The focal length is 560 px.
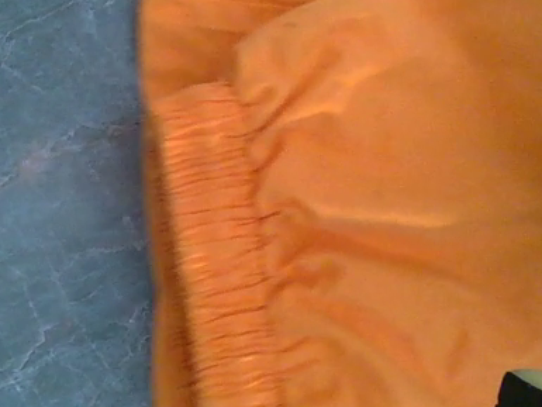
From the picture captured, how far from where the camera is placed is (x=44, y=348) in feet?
0.74

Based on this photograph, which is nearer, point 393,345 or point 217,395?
point 217,395

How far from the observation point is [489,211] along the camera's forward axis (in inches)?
10.84

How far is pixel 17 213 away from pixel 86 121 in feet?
0.18

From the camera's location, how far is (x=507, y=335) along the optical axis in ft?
0.89

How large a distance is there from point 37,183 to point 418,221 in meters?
0.18

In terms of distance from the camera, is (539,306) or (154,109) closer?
(154,109)

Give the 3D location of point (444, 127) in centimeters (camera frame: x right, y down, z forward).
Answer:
(8.2, -3.6, 27.4)

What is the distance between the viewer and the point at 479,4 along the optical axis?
0.27 m

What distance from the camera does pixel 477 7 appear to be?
0.882ft

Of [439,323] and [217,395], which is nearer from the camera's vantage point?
[217,395]

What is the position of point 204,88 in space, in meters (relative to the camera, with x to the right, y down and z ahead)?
(-0.030, -0.053, 0.250)

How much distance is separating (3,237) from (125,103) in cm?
8.9

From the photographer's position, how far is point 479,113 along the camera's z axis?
275 millimetres

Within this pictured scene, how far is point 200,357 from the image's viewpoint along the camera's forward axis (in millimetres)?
239

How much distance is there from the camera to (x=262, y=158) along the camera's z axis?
256 millimetres

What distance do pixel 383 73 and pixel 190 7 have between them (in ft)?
0.34

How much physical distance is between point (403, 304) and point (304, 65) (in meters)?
0.12

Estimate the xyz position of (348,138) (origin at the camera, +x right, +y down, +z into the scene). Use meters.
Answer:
(0.036, -0.031, 0.267)

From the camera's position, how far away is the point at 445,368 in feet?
0.87
